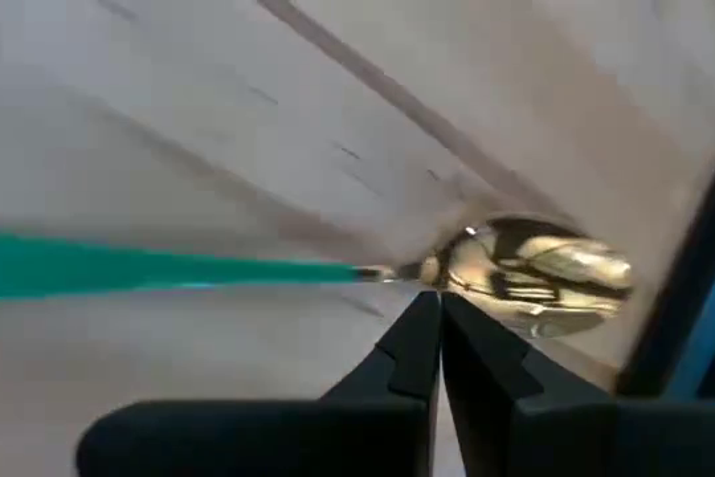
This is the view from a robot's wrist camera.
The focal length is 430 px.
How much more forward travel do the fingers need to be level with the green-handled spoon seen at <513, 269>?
1.7 in.
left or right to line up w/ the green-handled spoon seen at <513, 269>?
Right.
